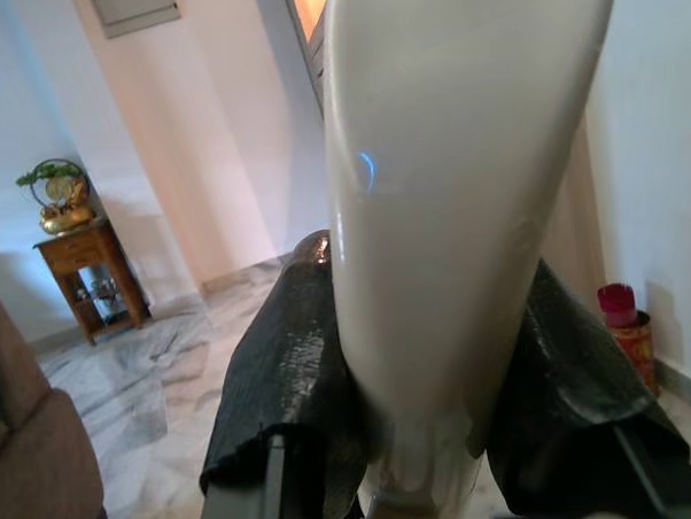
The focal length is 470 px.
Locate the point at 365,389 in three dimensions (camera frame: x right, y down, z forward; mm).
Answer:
(3, 17, 60)

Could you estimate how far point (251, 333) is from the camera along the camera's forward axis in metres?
0.07

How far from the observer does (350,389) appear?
0.195ft

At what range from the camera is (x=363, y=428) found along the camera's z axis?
2.48 inches

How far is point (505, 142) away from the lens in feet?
0.20

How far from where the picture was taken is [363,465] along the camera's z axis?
64 mm

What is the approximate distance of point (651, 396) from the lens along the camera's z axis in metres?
0.07

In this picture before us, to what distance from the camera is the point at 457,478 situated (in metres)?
0.07

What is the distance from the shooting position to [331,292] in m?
0.06

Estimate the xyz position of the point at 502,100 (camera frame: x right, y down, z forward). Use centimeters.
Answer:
(2.0, -2.0, 5.9)

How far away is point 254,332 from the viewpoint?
6.4 centimetres
